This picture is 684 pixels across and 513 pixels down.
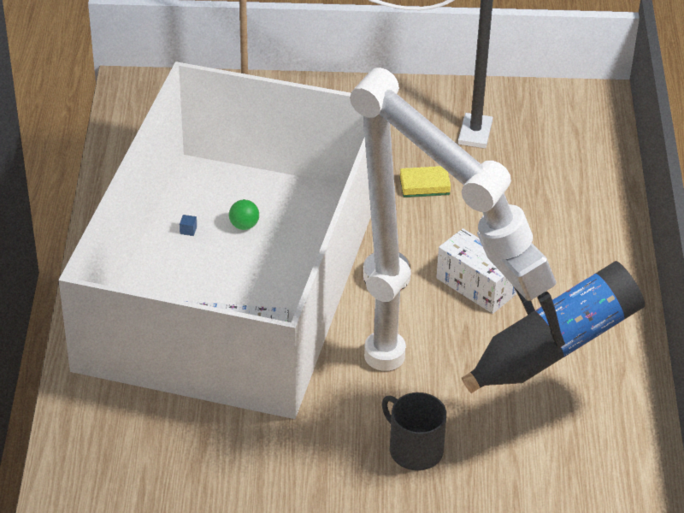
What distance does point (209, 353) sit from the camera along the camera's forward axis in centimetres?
303.5

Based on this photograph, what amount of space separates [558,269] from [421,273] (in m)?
0.250

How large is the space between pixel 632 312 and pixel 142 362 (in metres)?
0.816

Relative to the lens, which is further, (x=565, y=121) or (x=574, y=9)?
(x=574, y=9)

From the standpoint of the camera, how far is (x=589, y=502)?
2.975 metres

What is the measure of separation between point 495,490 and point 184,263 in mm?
742

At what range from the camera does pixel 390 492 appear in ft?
9.787

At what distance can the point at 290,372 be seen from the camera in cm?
301.5

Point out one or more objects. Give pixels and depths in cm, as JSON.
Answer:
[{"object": "ball", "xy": [244, 215], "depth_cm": 338.0}, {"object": "mug", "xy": [416, 429], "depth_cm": 307.5}]

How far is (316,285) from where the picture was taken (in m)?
3.053

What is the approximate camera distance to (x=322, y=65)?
3759 mm

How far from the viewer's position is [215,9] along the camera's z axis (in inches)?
144.45

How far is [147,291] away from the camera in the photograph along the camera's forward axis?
330.0cm

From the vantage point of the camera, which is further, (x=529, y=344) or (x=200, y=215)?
(x=200, y=215)

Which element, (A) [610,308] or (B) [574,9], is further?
(B) [574,9]

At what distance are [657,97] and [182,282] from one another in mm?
940

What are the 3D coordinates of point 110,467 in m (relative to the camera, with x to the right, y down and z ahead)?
(-0.377, 0.343, 3.010)

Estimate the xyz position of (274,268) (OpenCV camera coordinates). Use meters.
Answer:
(-0.122, 0.021, 3.349)
